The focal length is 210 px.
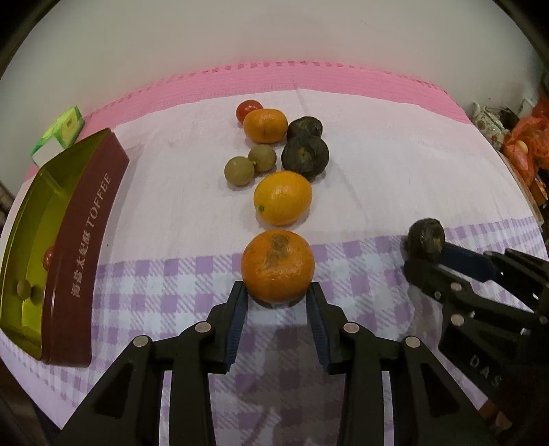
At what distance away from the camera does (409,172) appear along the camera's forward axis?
0.594ft

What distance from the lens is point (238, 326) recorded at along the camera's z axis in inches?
3.51

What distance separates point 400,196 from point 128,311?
0.788 ft

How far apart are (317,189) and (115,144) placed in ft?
0.708

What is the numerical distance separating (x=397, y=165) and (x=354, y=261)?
0.405 ft

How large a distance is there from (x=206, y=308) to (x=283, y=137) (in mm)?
162

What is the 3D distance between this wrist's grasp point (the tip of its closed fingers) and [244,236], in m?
0.042

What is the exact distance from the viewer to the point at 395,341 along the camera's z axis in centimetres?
6.8

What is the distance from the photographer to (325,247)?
0.143 metres

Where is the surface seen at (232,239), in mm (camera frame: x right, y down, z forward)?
(-30, 5, 146)

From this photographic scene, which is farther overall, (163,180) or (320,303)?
(163,180)

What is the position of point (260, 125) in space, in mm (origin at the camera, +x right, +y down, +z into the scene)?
(-13, -96, 172)

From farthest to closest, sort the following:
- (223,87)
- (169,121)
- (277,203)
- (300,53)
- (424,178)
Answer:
1. (300,53)
2. (223,87)
3. (169,121)
4. (424,178)
5. (277,203)

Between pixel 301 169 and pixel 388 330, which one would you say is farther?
pixel 301 169

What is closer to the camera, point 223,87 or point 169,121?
point 169,121

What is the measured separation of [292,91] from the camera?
10.20 inches

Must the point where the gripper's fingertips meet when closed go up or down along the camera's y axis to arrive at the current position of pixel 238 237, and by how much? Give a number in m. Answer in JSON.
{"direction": "up", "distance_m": 0.031}

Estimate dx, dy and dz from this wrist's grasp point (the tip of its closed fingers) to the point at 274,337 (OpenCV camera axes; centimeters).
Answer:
(-0.1, 2.7, -1.6)

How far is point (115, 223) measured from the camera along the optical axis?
15.4 centimetres

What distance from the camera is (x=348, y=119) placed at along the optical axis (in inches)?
8.75

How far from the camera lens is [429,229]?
11.7 cm

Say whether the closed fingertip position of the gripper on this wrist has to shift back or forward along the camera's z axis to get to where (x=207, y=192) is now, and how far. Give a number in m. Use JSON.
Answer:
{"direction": "forward", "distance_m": 0.037}

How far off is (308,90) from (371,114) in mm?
100

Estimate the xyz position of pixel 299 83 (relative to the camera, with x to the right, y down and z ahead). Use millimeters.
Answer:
(37, -235, 274)

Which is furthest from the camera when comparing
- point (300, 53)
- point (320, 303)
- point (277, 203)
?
point (300, 53)

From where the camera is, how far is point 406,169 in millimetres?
183

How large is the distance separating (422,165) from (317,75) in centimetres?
24.5
